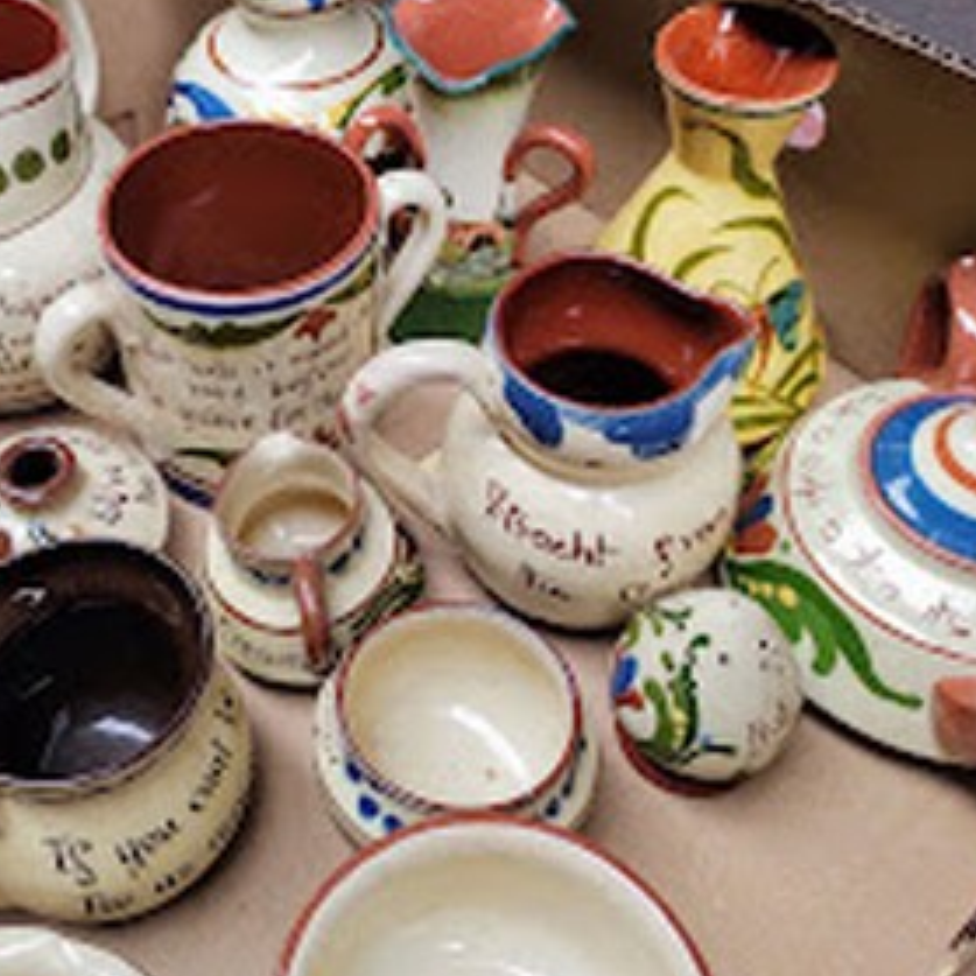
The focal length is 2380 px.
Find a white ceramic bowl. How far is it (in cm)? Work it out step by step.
Pixel: (491, 949)
Opposite edges: (288, 942), (701, 960)
Size in pixels = √((701 − 288)² + (960 − 942)²) = 413 px
True size ≈ 10.7 cm
Depth = focal length × true size ÷ size in pixels = 2380 × 10.7 ÷ 413 = 61.7 cm
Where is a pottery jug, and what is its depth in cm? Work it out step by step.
Pixel: (739, 190)
Opposite edges: (722, 1), (760, 453)
Size in pixels = √((760 − 722)² + (453 − 1)²) = 454 px
True size ≈ 13.6 cm
Depth = focal length × true size ÷ size in pixels = 2380 × 13.6 ÷ 454 = 71.3 cm
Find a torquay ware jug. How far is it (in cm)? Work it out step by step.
Pixel: (571, 439)
Opposite edges: (397, 501), (750, 351)
Size in pixels = √((750 − 397)² + (501 − 351)²) = 384 px
True size ≈ 10.8 cm
Depth = focal length × true size ÷ size in pixels = 2380 × 10.8 ÷ 384 = 66.9 cm
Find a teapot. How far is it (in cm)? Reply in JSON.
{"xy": [949, 550], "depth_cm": 64.2}
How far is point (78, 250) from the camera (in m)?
0.73
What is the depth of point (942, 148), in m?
0.71
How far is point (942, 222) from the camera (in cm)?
72.8
